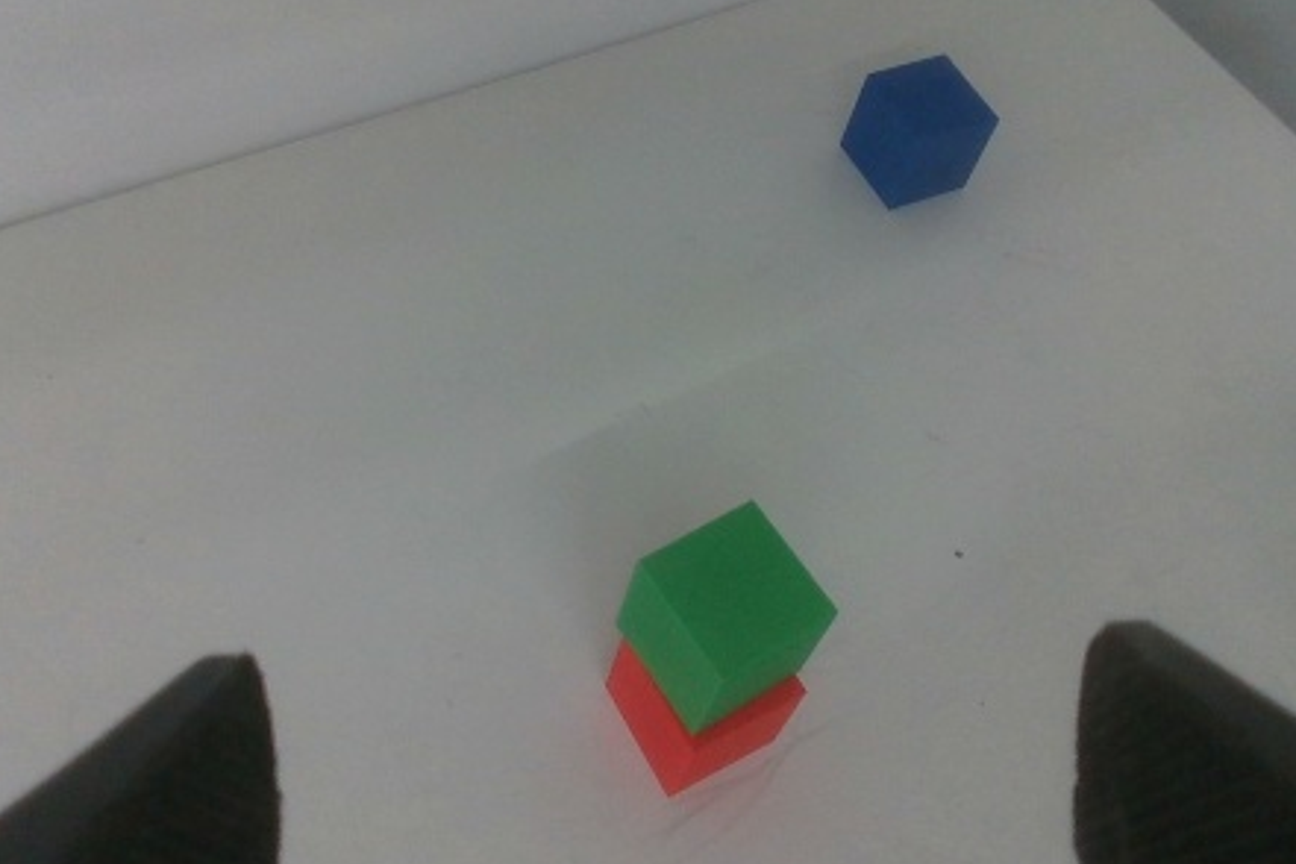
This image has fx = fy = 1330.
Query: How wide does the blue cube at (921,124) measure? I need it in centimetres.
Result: 7.0 centimetres
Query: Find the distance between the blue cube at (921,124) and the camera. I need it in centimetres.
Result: 67.7 centimetres
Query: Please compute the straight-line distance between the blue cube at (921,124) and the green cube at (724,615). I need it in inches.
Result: 13.8 inches
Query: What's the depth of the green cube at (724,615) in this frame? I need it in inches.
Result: 16.6 inches
